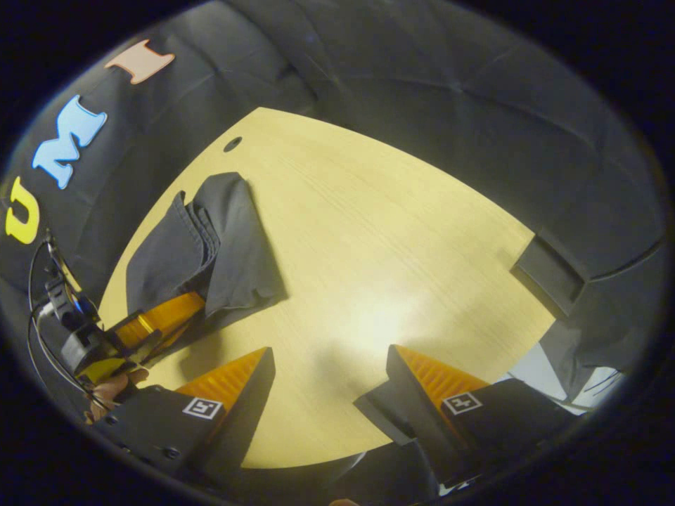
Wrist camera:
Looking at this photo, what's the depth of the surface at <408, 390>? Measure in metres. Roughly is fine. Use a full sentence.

From the viewpoint of this photo, the surface at <408, 390> is 0.09 m away.

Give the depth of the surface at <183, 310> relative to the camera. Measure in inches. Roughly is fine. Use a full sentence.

The camera sees the surface at <183, 310> at a depth of 8 in.

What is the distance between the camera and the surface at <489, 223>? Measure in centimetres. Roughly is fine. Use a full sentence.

From where the picture was taken, the surface at <489, 223> is about 18 cm away.

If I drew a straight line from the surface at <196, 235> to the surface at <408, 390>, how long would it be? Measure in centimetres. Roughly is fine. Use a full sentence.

The actual distance between the surface at <196, 235> and the surface at <408, 390> is close to 32 cm.

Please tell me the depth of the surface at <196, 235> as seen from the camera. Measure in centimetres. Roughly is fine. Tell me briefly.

The surface at <196, 235> sits 27 cm from the camera.

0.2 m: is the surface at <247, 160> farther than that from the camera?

Yes.

